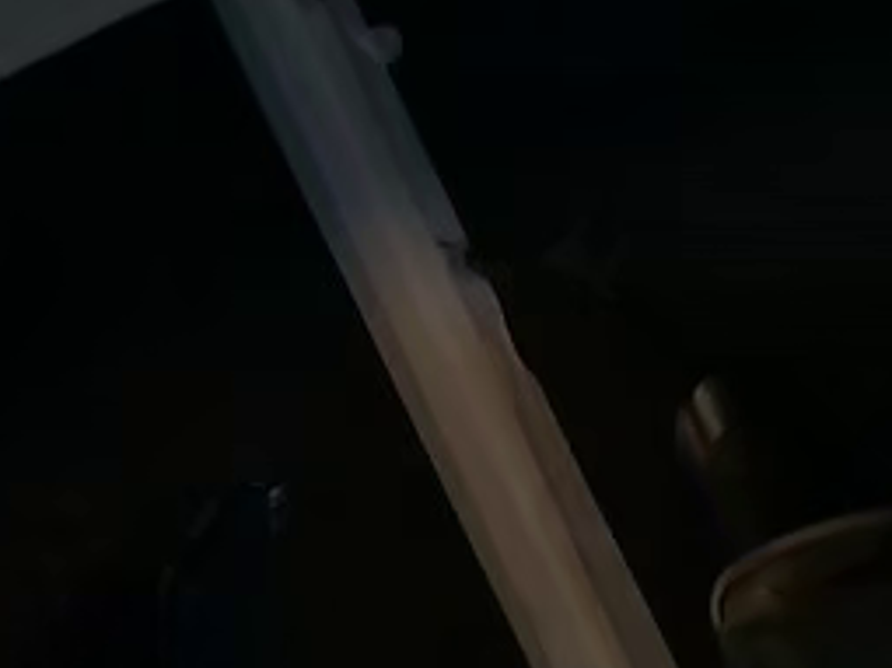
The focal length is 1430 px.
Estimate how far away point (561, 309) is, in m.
0.640
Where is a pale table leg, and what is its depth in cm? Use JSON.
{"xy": [494, 487], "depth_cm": 64.0}
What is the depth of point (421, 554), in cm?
64.5
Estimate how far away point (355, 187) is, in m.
0.643
